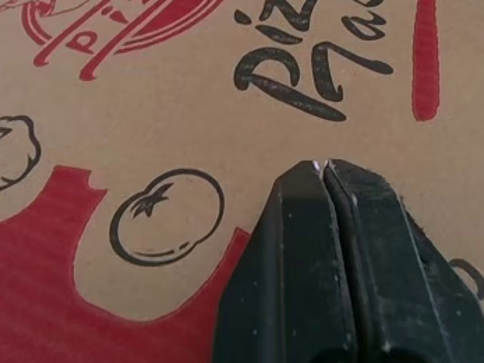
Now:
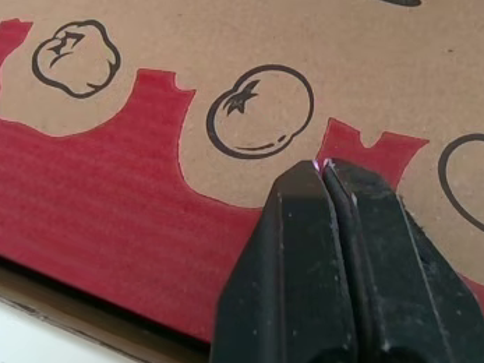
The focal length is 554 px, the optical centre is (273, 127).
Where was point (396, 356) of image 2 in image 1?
on the gripper
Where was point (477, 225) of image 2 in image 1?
out of view
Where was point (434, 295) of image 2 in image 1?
on the gripper
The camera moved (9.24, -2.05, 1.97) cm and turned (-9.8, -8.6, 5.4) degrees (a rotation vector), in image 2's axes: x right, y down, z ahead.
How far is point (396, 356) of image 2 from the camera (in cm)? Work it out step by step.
In image 1: it moves with the camera, so can't triangulate
Depth ≈ 5.7 cm
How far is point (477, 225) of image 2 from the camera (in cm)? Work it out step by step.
In image 1: out of view, so can't triangulate
Depth ≈ 9.4 cm
